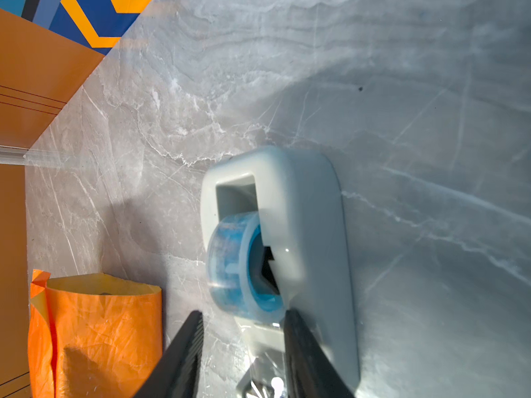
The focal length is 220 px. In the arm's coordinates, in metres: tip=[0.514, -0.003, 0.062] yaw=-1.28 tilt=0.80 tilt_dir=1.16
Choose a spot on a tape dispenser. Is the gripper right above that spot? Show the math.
Tape dispenser: pixel (304, 215)
Going straight down, the gripper lands at: (295, 287)
Offset right in the image ~ 0.023 m
Offset up in the image ~ 0.043 m
Image right, in the arm's axes = (cos(yaw), sin(yaw)) = (cos(-1.28), sin(-1.28)) = (0.287, -0.958)
Image up, in the arm's axes = (-sin(yaw), cos(yaw)) = (0.958, 0.287)
Move = offset right * image right + offset up * image up = 0.023 * (0.287, -0.958) + 0.043 * (0.958, 0.287) = (0.048, -0.010) m
Goal = tip + move = (0.514, -0.003) + (0.048, -0.010) = (0.562, -0.013) m
Length of the move = sqrt(0.048**2 + (-0.010)**2) = 0.049 m
Lined up (within 0.02 m)? 0.049 >= 0.02, so no
